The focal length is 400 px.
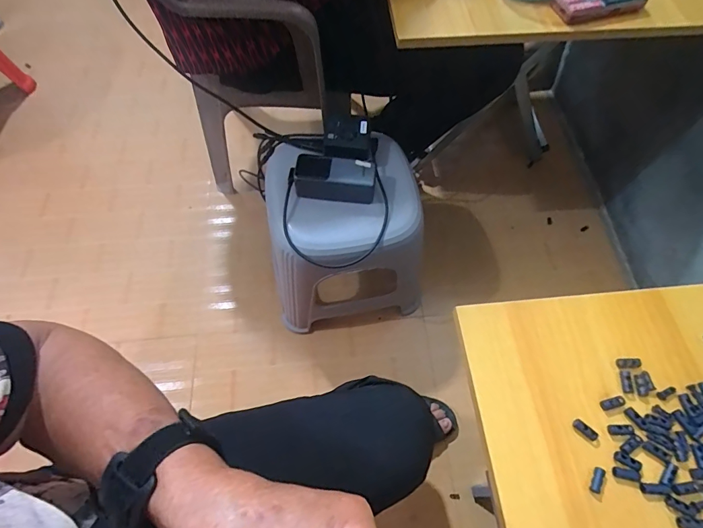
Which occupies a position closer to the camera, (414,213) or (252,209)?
(414,213)

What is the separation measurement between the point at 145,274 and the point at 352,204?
545mm

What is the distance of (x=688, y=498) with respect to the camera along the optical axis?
0.299 m

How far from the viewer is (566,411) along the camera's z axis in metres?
0.333

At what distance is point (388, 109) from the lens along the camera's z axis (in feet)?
2.812

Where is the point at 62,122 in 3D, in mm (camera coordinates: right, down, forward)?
(-863, -423, 1186)

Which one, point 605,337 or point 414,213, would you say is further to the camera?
point 414,213

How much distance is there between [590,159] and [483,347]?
0.964m

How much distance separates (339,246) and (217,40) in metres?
0.417

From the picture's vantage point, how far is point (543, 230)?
990 mm

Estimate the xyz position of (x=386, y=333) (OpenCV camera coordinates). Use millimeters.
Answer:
(76, 152, 870)

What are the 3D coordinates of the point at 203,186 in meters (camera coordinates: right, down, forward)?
(-0.389, -0.203, 1.047)

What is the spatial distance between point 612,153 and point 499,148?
0.976 feet

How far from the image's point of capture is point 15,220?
993 millimetres

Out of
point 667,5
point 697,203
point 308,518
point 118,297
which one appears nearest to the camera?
point 308,518

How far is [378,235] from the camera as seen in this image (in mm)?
645

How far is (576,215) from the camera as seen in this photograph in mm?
1023

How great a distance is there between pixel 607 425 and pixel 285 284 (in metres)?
0.554

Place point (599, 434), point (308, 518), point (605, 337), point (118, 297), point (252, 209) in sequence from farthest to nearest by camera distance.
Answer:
1. point (252, 209)
2. point (118, 297)
3. point (605, 337)
4. point (599, 434)
5. point (308, 518)

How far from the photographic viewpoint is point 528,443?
32.4 cm

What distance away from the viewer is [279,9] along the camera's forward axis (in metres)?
0.608

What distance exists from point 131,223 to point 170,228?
104mm

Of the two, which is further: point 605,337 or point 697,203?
point 697,203
